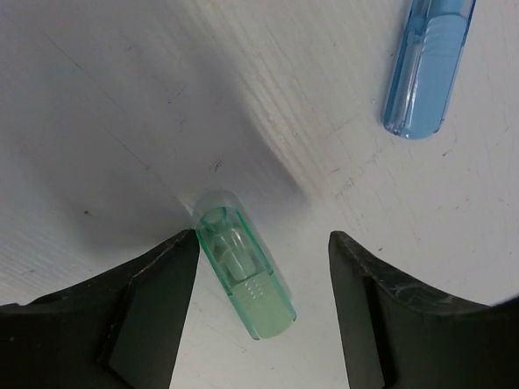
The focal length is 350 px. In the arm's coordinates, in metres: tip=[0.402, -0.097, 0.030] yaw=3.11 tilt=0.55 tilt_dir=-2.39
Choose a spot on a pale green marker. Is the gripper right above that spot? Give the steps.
Pale green marker: at (242, 267)
Going straight down, the gripper lands at: (253, 225)
Gap right in the image ≈ -0.009 m
Gap up in the image ≈ -0.015 m
Image right, in the arm's axes = (cos(yaw), sin(yaw)) = (cos(3.11), sin(3.11)) = (-1.000, 0.032)
Image up, in the arm's axes = (-sin(yaw), cos(yaw)) = (-0.032, -1.000)
Move = gap right * image right + gap up * image up = -0.009 * (-1.000, 0.032) + (-0.015) * (-0.032, -1.000) = (0.009, 0.015) m
New position = tip + move = (0.402, -0.097) + (0.009, 0.015) = (0.411, -0.082) m
Length of the move = sqrt(0.009^2 + 0.015^2) = 0.017 m
Lined up (within 0.02 m)? 0.017 < 0.02, so yes
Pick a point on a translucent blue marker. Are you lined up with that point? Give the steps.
Translucent blue marker: at (439, 17)
Going straight down, the gripper lands at: (253, 225)
Gap right in the image ≈ 0.068 m
Gap up in the image ≈ 0.084 m
Image right, in the arm's axes = (cos(yaw), sin(yaw)) = (cos(3.11), sin(3.11)) = (-1.000, 0.032)
Image up, in the arm's axes = (-sin(yaw), cos(yaw)) = (-0.032, -1.000)
Move = gap right * image right + gap up * image up = 0.068 * (-1.000, 0.032) + 0.084 * (-0.032, -1.000) = (-0.071, -0.082) m
New position = tip + move = (0.402, -0.097) + (-0.071, -0.082) = (0.331, -0.179) m
Length of the move = sqrt((-0.071)^2 + (-0.082)^2) = 0.108 m
Lined up (within 0.02 m)? 0.108 >= 0.02, so no
